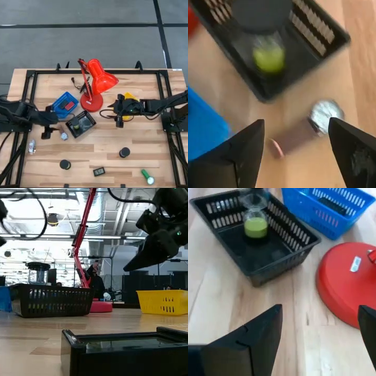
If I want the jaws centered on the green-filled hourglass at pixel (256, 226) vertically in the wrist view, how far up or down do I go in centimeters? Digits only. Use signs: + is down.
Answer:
-4.6
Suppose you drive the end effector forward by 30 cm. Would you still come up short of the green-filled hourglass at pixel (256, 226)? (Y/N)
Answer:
N.
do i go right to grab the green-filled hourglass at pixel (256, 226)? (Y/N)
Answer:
N.
